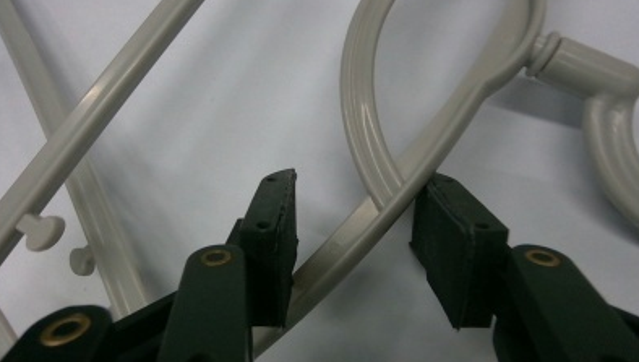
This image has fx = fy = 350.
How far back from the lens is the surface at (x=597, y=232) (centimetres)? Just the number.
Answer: 9.7
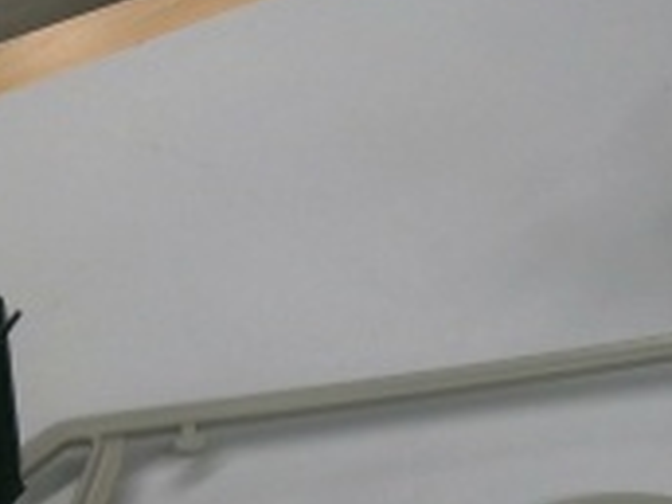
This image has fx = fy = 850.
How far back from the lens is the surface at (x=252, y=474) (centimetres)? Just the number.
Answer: 26.8
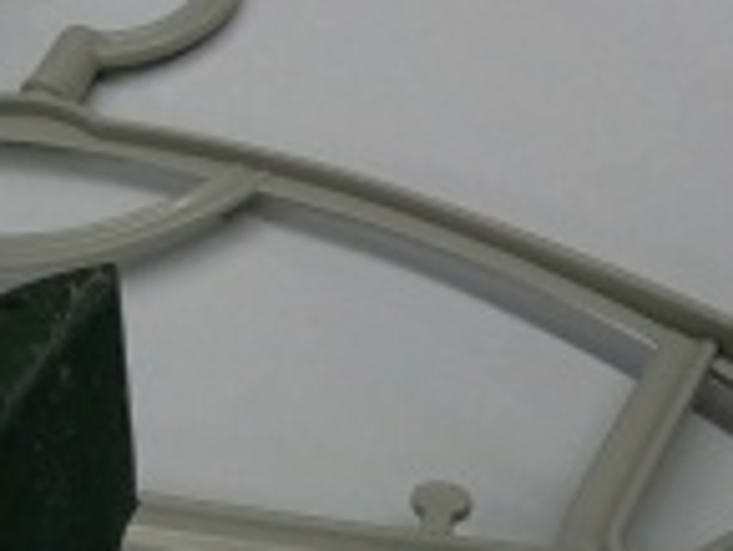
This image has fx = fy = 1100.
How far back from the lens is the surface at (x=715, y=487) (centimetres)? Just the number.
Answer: 19.4
